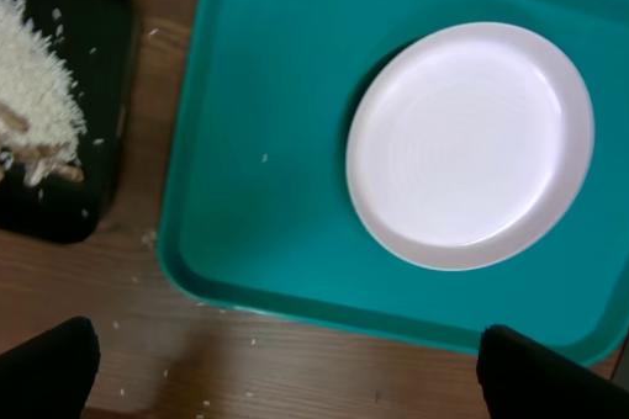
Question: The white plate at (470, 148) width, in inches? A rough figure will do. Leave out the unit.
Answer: 8

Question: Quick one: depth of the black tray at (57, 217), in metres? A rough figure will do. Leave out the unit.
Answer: 0.32

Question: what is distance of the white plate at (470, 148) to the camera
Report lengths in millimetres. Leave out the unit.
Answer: 318

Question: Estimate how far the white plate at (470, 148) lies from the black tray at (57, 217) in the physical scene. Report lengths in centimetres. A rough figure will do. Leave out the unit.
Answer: 33

